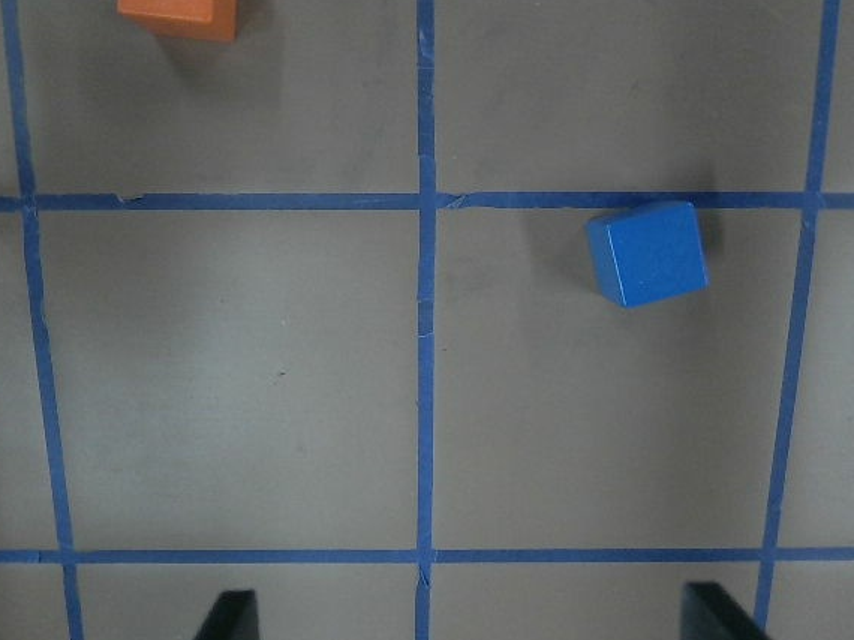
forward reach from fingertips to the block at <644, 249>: 23.6 centimetres
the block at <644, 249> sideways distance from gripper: 11.4 centimetres to the right
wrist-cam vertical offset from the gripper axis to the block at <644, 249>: 9.1 centimetres up
